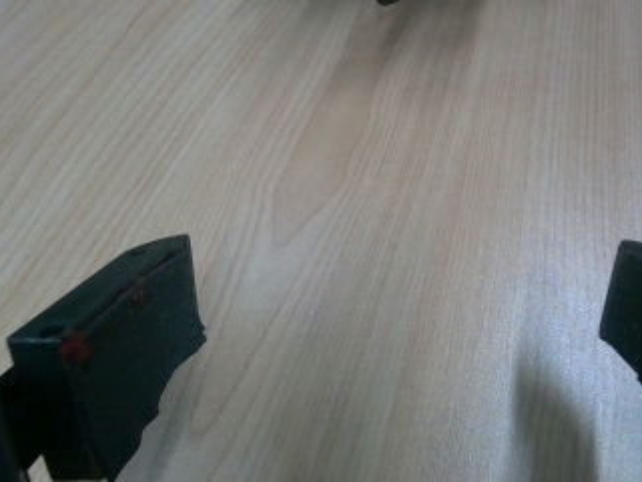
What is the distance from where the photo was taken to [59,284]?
0.485 ft

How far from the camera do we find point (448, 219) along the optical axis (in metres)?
0.137

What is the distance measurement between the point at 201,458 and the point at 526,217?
0.377ft

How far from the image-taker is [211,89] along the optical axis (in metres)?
0.191

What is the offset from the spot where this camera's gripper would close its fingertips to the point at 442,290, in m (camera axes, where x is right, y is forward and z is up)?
(0.016, 0.012, -0.007)

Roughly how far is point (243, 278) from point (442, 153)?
81 millimetres

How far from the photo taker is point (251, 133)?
0.173 metres

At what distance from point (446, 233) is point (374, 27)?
11.7 centimetres

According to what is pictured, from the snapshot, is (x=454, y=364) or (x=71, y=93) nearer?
(x=454, y=364)

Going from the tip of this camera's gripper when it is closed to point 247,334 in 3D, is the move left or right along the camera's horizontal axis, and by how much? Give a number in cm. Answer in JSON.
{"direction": "left", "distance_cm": 4.0}

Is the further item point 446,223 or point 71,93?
point 71,93

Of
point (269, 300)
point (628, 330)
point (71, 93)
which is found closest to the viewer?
point (628, 330)

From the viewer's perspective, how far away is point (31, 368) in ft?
0.202

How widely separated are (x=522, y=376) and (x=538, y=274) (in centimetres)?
3.1

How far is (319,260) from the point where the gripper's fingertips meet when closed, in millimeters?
31

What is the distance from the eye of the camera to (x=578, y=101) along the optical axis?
156 millimetres

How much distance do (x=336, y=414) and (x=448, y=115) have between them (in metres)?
0.114

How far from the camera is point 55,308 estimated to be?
6.8 centimetres

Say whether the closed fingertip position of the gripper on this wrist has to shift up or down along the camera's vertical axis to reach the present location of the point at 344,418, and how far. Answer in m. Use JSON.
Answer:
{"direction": "down", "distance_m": 0.037}

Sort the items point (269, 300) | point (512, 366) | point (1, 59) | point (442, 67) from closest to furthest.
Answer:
point (512, 366) → point (269, 300) → point (442, 67) → point (1, 59)

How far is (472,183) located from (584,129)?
1.91 inches

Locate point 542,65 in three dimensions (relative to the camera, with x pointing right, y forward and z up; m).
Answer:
(0.090, 0.169, 0.072)

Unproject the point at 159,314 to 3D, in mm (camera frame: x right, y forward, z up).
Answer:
(-29, 82, -13)

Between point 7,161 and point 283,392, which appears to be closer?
point 283,392

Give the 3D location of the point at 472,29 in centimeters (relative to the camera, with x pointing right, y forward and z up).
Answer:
(6.8, 18.8, 9.4)

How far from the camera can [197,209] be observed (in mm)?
156

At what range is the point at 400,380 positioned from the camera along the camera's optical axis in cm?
11.3
